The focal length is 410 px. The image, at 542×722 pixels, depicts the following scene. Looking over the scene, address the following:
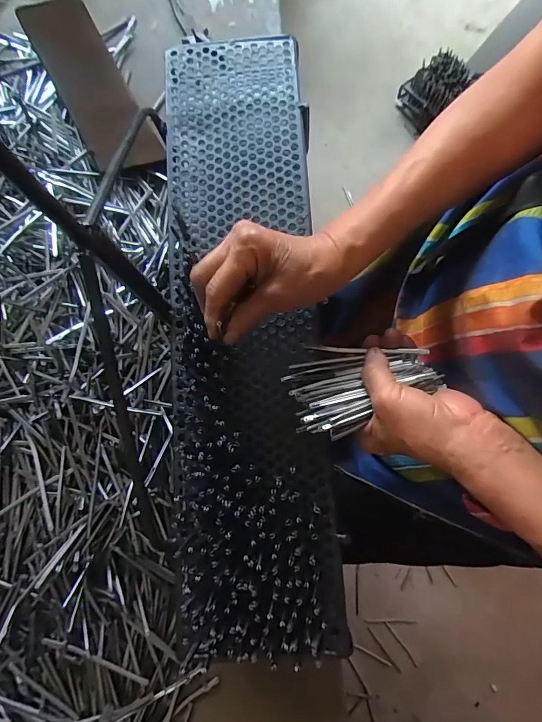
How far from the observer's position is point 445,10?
113.1 cm

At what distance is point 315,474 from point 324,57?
1179 millimetres

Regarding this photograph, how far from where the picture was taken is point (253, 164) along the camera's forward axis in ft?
1.389

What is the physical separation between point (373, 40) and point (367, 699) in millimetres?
1591

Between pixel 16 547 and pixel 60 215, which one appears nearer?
pixel 60 215

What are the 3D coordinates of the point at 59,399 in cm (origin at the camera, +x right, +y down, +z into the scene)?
(-20.6, 3.7, 40.0)

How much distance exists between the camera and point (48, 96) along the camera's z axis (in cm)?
52.4

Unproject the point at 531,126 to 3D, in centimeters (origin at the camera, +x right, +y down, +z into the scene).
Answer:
(18.8, -16.9, 29.5)

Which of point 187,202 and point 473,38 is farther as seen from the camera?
point 473,38

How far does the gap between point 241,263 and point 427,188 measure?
0.152 metres

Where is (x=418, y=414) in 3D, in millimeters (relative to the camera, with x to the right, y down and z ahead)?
(107, 39, 297)

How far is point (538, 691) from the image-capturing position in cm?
84.9

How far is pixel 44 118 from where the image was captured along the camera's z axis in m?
0.510

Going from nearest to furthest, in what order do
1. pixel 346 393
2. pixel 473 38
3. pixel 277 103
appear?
pixel 346 393
pixel 277 103
pixel 473 38

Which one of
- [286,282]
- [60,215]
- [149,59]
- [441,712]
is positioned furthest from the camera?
[441,712]

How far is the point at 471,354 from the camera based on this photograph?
32.6 cm

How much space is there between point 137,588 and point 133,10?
2.338 ft

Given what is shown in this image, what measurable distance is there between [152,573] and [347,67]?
4.160 ft

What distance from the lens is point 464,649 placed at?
875 millimetres

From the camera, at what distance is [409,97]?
1.041 m

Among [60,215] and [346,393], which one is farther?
[346,393]

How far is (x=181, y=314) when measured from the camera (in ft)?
1.299

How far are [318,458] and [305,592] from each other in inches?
4.16
